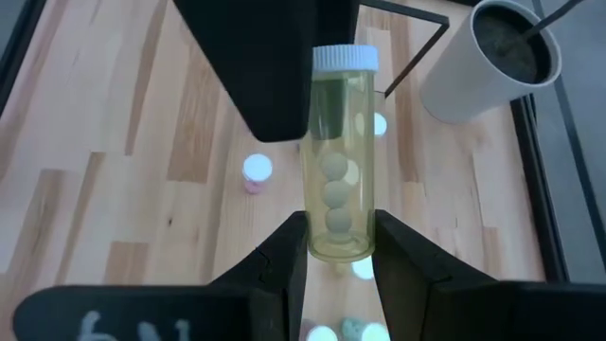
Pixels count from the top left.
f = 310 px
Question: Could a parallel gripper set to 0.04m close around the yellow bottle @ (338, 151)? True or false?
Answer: True

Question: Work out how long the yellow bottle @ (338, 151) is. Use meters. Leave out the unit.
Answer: 0.065

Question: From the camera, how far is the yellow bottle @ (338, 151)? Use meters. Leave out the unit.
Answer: 0.088

